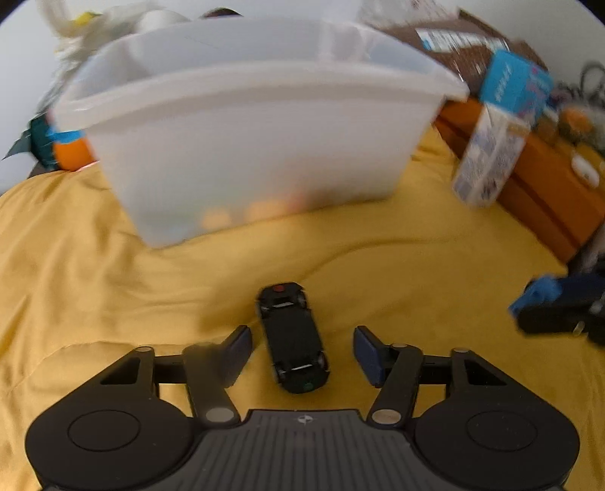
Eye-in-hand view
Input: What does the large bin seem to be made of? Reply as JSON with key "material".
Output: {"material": "plastic"}
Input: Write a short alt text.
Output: A small black toy car lies on a yellow cloth between two black gripper fingers, with a whitish plastic bin behind.
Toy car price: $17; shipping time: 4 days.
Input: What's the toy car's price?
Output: $17
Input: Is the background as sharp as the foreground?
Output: No, the background looks softer and blurrier than the foreground.
Input: Distance of the point at (320, 162) from the lens? Answer in centimeters. A rough figure will do.
Output: 19
Input: When you look at this picture and think about how far things are from the camera, which would you say is nearer, the point at (239, 198) or the point at (324, 360)?
Output: point at (324, 360)
Input: Going by depth from the camera, is the point at (284, 328) the nearer one relative to the yellow cloth at (378, 257)?
Output: Yes.
